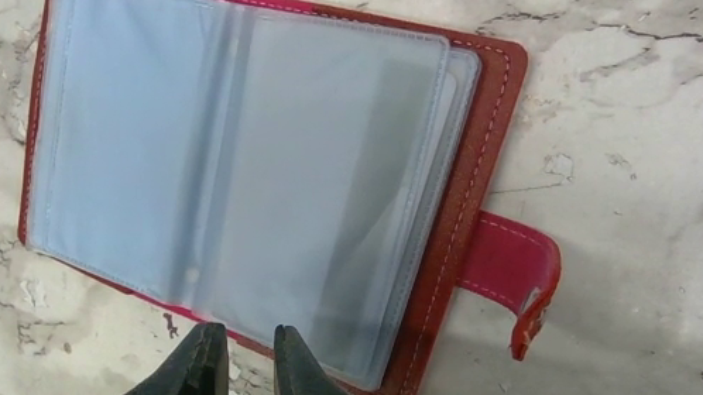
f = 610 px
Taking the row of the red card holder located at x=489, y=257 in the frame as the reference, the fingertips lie below it.
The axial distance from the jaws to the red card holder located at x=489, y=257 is 2.1 centimeters.
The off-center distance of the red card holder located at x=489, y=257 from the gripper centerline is 6.2 centimeters to the right.
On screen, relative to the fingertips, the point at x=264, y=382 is lower.
